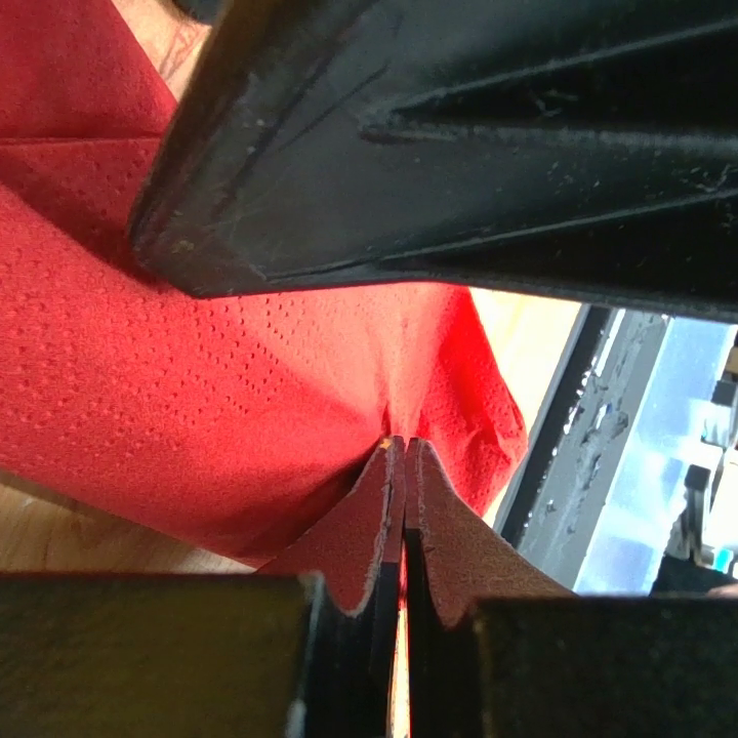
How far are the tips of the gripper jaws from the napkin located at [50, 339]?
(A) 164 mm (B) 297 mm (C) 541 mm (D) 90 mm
D

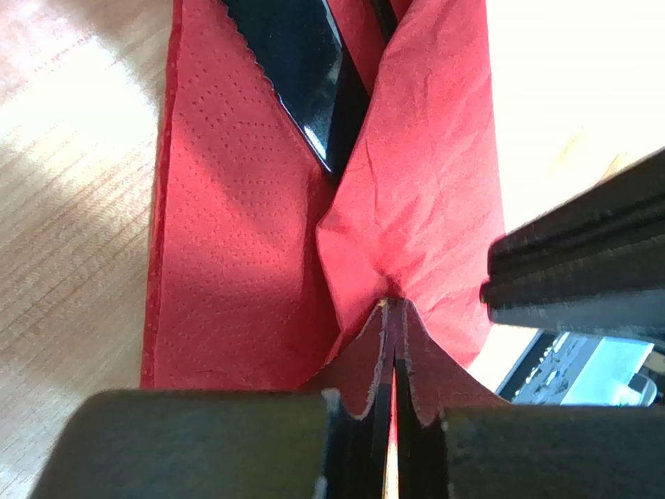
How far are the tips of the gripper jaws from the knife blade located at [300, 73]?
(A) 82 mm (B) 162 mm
A

